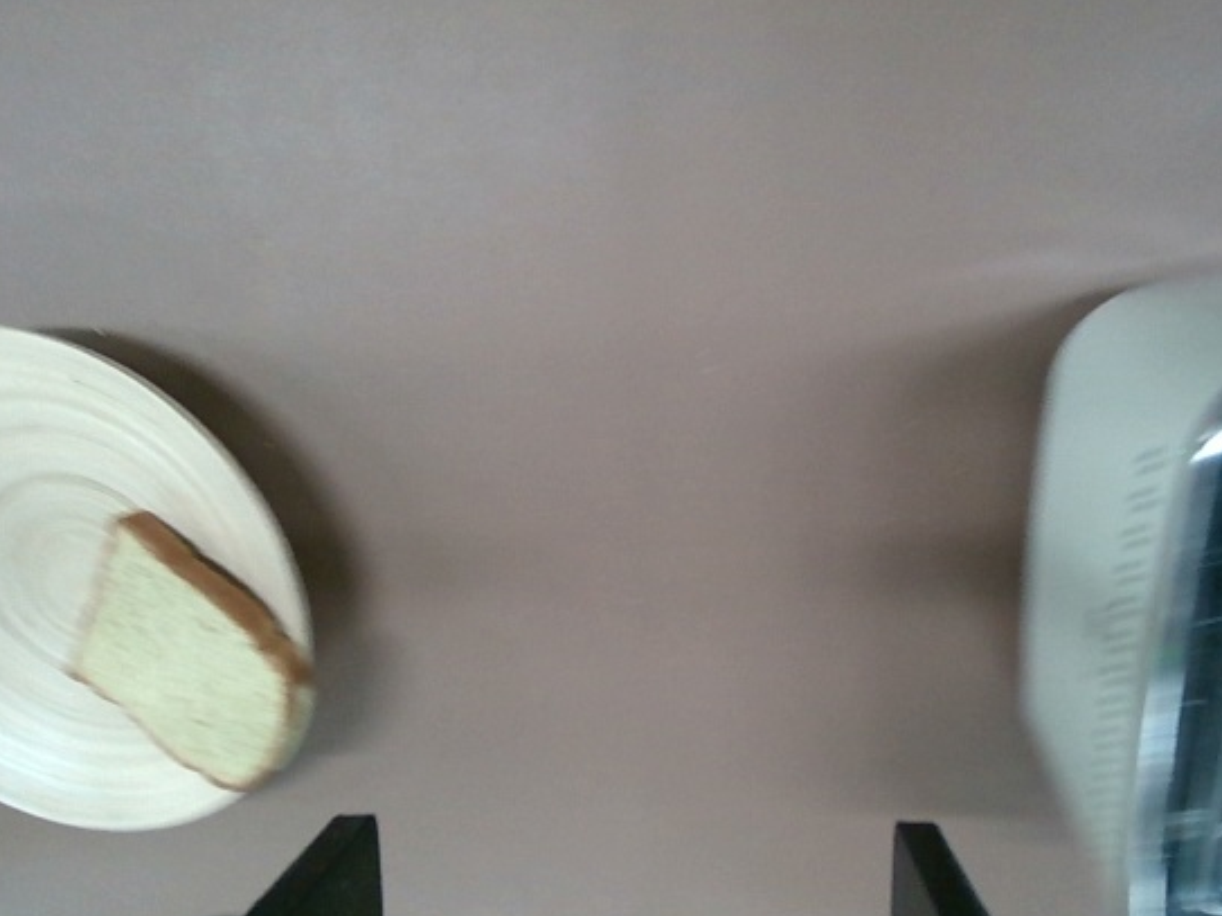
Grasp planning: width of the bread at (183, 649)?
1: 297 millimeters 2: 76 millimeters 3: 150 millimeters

3

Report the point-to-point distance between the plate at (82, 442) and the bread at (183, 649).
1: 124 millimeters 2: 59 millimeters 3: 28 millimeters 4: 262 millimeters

1

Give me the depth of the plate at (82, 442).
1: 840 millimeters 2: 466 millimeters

2

